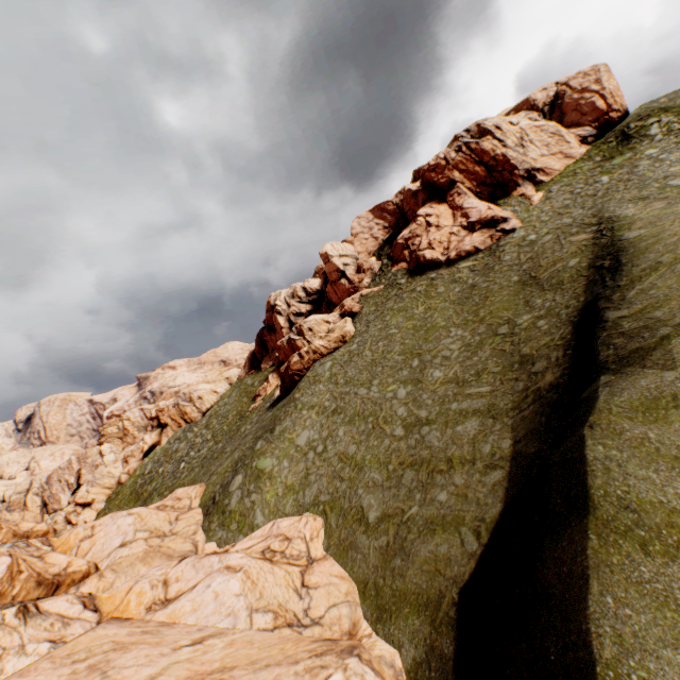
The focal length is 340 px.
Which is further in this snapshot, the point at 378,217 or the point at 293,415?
the point at 378,217

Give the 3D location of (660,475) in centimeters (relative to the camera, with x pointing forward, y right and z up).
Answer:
(816, 769, -325)

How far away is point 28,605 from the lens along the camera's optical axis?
1398 centimetres

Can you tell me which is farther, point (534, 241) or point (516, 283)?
point (534, 241)

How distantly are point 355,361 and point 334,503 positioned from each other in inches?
554

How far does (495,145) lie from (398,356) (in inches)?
1226

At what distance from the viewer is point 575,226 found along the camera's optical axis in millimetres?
28344

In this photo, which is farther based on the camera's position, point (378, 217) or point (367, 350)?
point (378, 217)

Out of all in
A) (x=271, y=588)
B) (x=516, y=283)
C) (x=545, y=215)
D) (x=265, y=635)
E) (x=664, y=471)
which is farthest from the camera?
(x=545, y=215)

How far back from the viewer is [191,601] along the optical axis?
47.4ft

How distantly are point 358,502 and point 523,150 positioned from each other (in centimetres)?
4525

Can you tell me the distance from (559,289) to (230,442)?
121 feet

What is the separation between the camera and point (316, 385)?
33.1m

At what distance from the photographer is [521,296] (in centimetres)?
2617

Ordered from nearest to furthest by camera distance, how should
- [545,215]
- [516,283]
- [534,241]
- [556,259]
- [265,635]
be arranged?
[265,635] → [556,259] → [516,283] → [534,241] → [545,215]

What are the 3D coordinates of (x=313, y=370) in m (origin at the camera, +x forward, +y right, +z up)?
(35.44, -2.71, -3.16)

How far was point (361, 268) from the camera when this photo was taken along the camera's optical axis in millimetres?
50062

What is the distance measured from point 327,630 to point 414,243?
3873 centimetres

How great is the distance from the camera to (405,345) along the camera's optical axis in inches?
1213

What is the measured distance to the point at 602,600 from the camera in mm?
6996

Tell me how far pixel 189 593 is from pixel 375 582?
26.8 ft

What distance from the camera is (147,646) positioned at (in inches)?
412

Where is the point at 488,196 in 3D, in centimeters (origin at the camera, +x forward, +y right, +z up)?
(4238, 1847, 1794)
